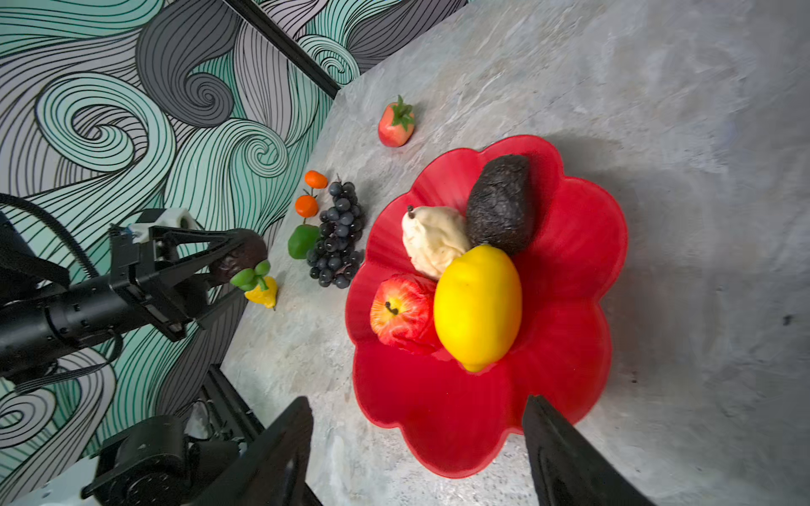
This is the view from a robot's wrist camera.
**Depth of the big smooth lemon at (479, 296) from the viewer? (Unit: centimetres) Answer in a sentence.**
That's 20.2 centimeters.

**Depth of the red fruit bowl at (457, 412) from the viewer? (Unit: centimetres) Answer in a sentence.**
That's 21.7 centimeters.

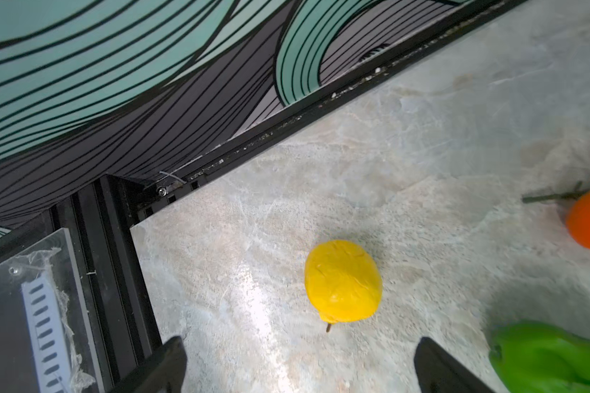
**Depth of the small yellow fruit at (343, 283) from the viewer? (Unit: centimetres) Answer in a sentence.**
That's 14.7 centimeters.

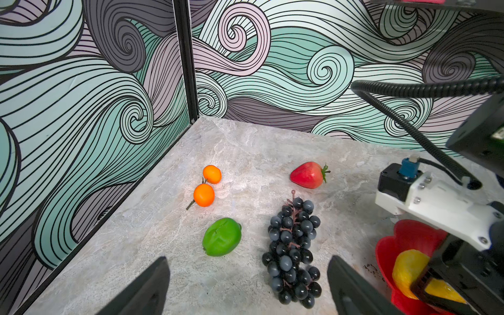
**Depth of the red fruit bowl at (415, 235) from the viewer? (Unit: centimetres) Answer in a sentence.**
That's 29.8 centimeters.

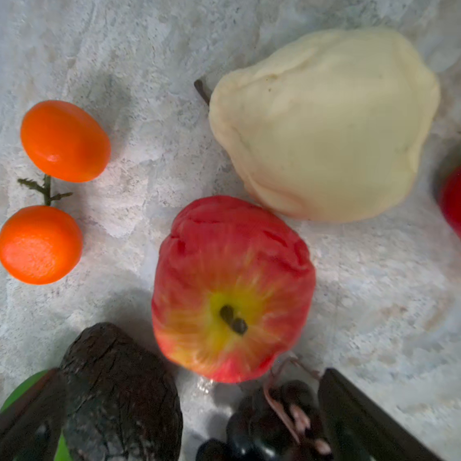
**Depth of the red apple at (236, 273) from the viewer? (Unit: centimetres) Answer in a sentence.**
That's 9.1 centimeters.

